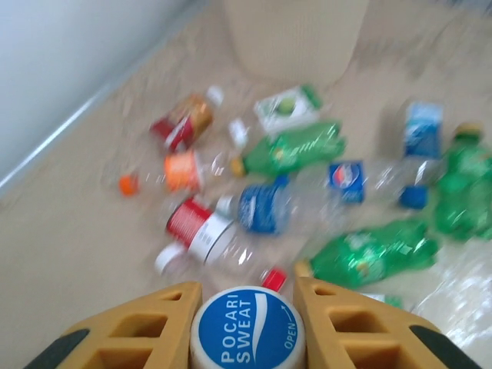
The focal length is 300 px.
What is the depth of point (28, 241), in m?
0.447
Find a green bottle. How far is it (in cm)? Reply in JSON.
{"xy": [296, 149], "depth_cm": 40.4}
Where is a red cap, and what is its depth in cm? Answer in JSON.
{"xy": [275, 278], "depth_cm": 34.5}
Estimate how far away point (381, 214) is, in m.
0.399
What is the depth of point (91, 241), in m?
0.435
